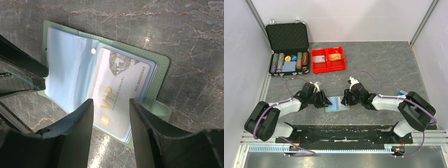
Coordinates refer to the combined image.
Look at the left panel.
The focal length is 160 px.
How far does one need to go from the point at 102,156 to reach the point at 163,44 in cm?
15.1

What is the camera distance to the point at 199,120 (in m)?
0.134

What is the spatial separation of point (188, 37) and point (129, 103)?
74 millimetres

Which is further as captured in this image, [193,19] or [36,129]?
[36,129]

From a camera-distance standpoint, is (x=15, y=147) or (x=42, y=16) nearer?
(x=15, y=147)

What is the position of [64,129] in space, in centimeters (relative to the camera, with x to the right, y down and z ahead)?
(-2.3, 2.3, 7.6)

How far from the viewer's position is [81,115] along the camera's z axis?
0.323 ft

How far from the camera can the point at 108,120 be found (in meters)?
0.170

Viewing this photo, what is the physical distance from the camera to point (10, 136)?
0.034 metres

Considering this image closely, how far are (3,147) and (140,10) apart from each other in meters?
0.144

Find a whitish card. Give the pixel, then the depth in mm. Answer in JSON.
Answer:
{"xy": [119, 87], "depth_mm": 156}

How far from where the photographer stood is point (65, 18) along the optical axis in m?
0.185

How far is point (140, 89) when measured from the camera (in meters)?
0.146

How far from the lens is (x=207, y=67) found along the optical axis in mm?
124

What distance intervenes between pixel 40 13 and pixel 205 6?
191 millimetres

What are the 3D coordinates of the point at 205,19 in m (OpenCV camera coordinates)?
(0.073, -0.050, 0.119)

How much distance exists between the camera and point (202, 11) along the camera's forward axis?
0.391ft

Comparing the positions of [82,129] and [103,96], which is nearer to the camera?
[82,129]
